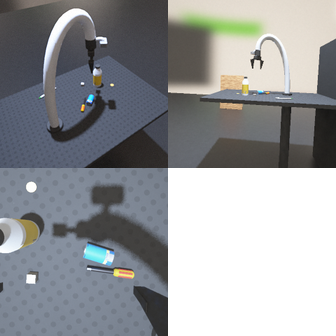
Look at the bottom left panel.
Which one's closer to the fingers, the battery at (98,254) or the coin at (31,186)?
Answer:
battery
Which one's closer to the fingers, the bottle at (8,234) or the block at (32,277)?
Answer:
bottle
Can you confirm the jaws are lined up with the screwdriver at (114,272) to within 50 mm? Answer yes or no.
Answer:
No
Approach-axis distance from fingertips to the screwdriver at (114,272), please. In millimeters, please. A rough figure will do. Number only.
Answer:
219
